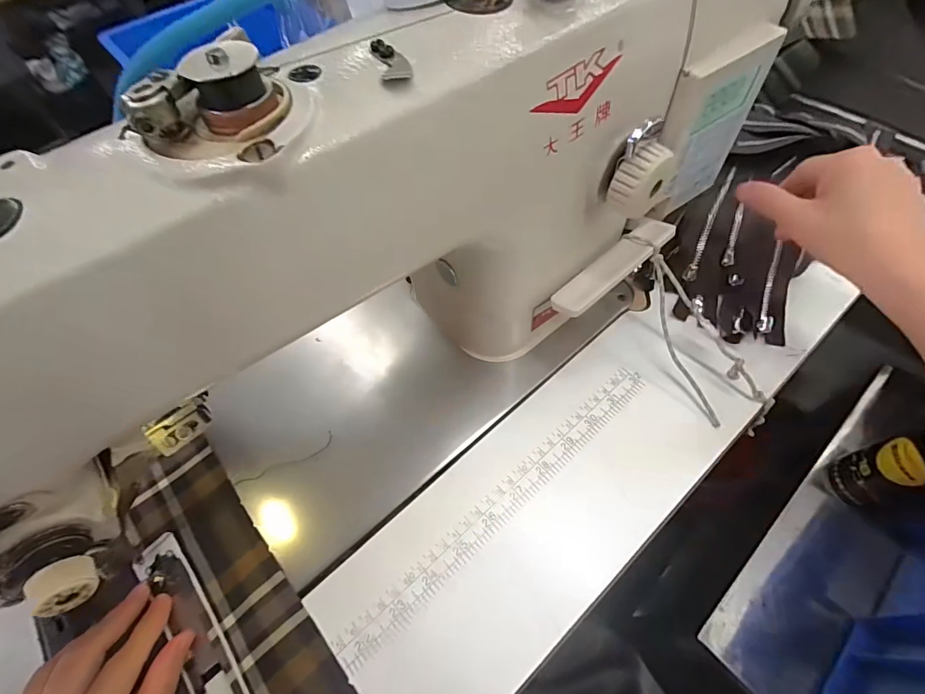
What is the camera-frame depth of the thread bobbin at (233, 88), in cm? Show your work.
Opposite edges: (207, 44), (253, 126)
Actual size across the line of sight ≈ 3.1 cm
Size in the image = √((253 − 207)² + (126 − 44)²) = 94 px
Focal length ≈ 430 px
Depth = focal length × actual size ÷ size in the image = 430 × 3.1 ÷ 94 = 14.2 cm
